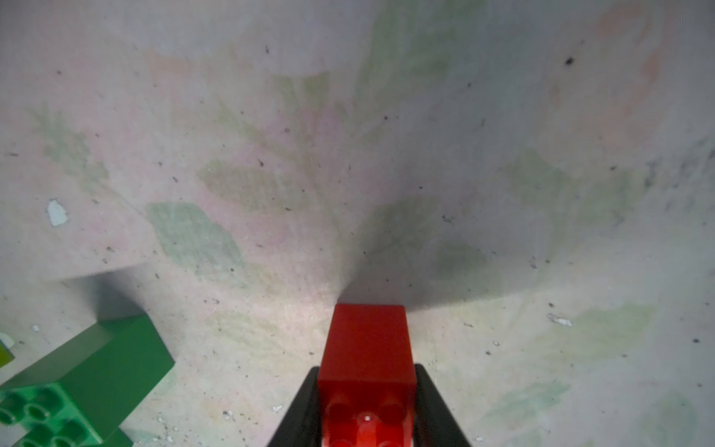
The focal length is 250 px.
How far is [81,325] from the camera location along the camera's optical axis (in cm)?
13.5

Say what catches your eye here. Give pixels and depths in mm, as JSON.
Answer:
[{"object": "small red brick", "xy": [367, 340], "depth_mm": 93}]

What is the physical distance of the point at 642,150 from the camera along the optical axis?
86mm

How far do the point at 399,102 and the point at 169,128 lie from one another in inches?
3.49

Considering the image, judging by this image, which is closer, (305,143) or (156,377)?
(305,143)

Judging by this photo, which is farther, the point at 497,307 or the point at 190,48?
the point at 497,307

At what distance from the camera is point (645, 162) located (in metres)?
0.087

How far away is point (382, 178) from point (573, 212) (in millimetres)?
73

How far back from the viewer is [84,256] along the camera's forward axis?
121 mm

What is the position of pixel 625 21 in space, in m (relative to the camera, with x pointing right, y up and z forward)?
(0.079, 0.059, 0.075)

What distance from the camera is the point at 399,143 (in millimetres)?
92

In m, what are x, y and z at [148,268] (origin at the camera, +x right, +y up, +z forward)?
(-0.102, -0.017, 0.120)

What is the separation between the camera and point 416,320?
0.116 meters

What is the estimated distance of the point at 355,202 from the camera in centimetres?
10.0

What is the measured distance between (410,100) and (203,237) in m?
0.102

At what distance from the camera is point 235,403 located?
0.474 ft

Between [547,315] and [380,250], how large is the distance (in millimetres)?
77
